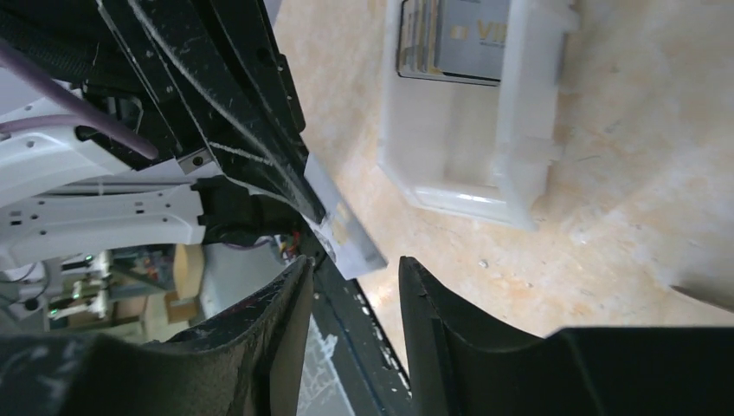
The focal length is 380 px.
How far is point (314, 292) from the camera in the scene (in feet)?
1.771

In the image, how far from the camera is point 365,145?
448 millimetres

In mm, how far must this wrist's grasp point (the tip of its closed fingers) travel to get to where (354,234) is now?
15

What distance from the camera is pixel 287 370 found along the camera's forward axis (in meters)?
0.097

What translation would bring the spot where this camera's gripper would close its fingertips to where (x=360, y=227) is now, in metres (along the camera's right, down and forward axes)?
(0.001, -0.013, 0.013)

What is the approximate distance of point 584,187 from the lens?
0.866 feet

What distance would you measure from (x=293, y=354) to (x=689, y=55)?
27.1 centimetres

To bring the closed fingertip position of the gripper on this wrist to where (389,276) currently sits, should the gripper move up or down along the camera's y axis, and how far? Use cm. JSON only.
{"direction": "down", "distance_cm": 5.4}

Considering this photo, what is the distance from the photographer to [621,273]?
250mm

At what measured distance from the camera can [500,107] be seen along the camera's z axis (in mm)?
226

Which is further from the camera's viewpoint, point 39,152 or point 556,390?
point 39,152

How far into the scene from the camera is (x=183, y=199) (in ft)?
1.511

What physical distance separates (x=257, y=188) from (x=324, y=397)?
1.449 ft

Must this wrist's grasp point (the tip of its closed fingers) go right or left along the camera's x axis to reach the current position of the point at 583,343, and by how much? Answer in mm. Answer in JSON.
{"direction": "right", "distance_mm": 24}

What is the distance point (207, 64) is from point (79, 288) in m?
3.510

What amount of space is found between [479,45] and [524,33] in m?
0.044

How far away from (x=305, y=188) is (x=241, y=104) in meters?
0.048

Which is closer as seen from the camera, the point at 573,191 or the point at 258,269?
the point at 573,191

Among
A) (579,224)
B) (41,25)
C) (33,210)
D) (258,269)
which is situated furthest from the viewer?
(258,269)

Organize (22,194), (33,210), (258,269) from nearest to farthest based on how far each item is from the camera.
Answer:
(22,194) < (33,210) < (258,269)

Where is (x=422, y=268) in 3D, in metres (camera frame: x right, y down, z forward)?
(0.019, 0.020, 0.127)

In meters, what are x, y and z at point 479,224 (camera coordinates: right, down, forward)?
(0.099, 0.012, 0.333)

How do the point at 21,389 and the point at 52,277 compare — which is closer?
the point at 21,389

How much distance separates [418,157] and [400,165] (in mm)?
26

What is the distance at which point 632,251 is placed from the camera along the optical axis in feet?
0.801

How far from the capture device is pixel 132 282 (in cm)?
329.8

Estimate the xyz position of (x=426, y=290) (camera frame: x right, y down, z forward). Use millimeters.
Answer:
(16, 22, 104)
